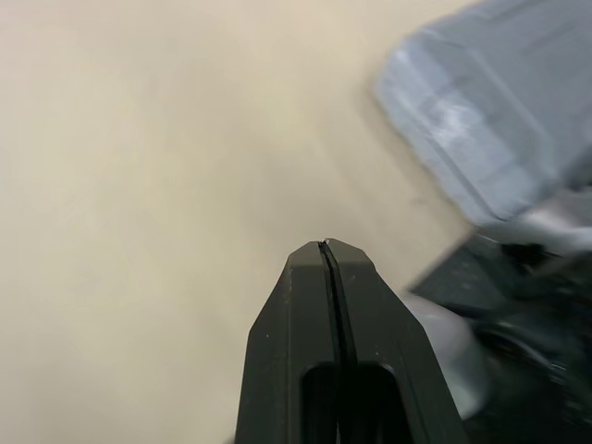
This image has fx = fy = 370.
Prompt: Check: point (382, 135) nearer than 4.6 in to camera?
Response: no

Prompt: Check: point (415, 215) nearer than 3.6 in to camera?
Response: no

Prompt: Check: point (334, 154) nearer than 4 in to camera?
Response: no

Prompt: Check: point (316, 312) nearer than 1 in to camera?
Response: no

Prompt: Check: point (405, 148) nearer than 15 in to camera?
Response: yes

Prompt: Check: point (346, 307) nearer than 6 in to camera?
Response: yes

